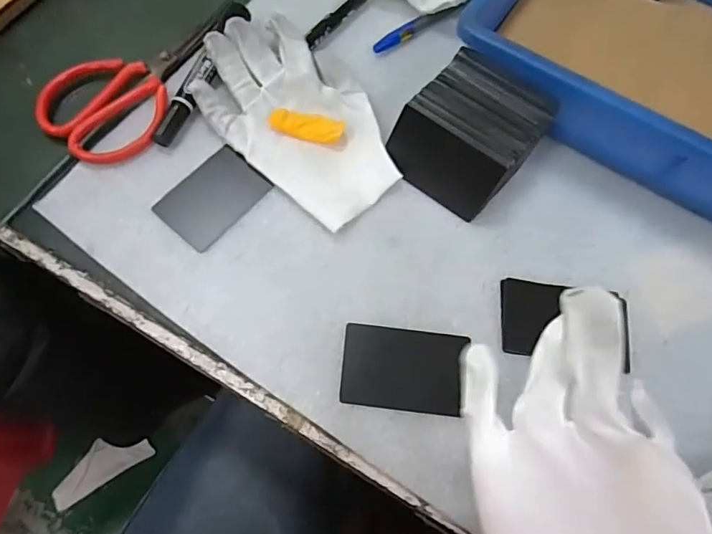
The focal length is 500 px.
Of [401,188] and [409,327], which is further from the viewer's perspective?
[401,188]

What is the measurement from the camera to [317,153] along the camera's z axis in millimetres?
381

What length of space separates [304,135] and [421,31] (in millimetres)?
154

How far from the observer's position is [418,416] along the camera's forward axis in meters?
0.33

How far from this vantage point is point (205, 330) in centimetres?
33.0

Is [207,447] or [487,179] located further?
[207,447]

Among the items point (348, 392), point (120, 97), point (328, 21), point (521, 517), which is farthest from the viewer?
point (328, 21)

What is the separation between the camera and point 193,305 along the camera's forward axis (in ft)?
1.10

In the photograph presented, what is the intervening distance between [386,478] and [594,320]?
16.3 cm

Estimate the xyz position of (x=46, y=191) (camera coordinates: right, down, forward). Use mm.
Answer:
(-226, -56, 354)

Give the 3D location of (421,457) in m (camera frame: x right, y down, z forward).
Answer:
(0.040, 0.119, 0.317)

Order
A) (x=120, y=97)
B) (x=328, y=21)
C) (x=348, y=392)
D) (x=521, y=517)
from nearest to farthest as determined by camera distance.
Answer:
(x=521, y=517) → (x=348, y=392) → (x=120, y=97) → (x=328, y=21)

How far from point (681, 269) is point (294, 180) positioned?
0.29 meters

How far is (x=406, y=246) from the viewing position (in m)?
0.37

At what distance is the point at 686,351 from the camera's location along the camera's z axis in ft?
1.17

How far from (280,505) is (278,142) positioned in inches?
12.63

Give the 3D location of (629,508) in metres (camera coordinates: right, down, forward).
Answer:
(0.113, 0.100, 0.217)

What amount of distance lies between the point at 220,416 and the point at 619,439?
0.36 meters

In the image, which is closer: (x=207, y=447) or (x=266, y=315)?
(x=266, y=315)

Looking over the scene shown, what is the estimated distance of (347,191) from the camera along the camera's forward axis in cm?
37.2

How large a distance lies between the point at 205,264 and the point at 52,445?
0.84m

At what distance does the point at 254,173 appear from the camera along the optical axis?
0.37 m

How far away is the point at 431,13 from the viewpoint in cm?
43.8
